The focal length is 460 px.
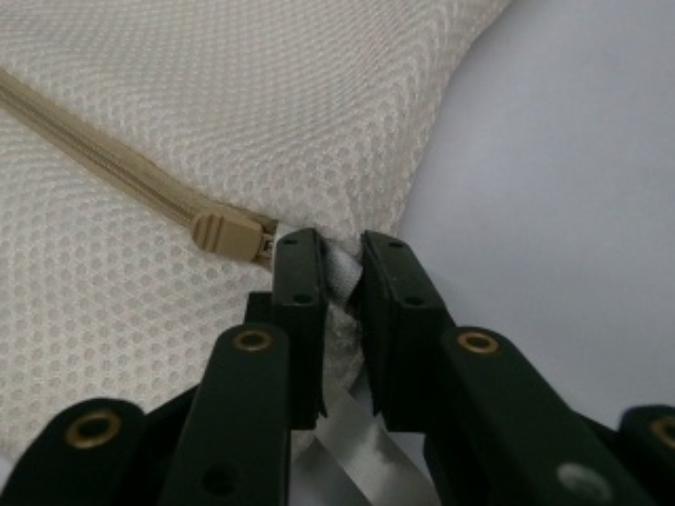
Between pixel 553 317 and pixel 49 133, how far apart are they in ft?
0.482

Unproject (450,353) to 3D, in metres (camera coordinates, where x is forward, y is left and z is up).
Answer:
(0.065, -0.015, -0.014)

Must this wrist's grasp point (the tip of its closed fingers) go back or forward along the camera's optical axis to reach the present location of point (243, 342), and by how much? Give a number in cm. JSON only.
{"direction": "back", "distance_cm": 4.5}

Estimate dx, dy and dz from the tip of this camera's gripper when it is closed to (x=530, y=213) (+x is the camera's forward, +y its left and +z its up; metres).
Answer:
(0.015, -0.052, 0.017)

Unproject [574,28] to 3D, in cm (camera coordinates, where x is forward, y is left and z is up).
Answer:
(15.8, -7.8, 7.4)

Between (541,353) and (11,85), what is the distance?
17.0 centimetres

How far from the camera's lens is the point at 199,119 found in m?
0.126

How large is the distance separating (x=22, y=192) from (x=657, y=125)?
0.593ft

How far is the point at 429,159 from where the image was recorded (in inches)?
5.22

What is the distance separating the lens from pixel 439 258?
12.2 cm

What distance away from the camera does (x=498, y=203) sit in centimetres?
12.9

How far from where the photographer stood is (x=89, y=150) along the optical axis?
0.124 meters

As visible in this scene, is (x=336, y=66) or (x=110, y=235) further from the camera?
(x=336, y=66)

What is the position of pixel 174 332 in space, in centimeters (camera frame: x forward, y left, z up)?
(10.0, 3.7, -1.8)

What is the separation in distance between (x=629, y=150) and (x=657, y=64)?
0.121 ft

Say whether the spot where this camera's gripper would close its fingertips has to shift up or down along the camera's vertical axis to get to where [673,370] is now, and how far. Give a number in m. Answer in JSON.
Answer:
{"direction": "down", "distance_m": 0.020}

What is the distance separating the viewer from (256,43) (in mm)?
157

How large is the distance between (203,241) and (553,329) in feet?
0.279

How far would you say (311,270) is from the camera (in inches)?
3.25

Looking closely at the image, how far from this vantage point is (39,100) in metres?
0.132

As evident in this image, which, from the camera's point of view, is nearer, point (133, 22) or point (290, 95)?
point (290, 95)

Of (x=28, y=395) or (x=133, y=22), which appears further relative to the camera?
(x=133, y=22)

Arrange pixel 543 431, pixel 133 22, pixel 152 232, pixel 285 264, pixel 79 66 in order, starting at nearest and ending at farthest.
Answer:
pixel 543 431, pixel 285 264, pixel 152 232, pixel 79 66, pixel 133 22

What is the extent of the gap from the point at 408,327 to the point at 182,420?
3.5cm

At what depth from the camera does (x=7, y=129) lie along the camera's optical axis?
13.0 centimetres

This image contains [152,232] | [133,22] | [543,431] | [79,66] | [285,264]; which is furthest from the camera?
[133,22]

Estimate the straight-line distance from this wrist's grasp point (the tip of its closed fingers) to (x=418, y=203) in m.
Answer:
0.032
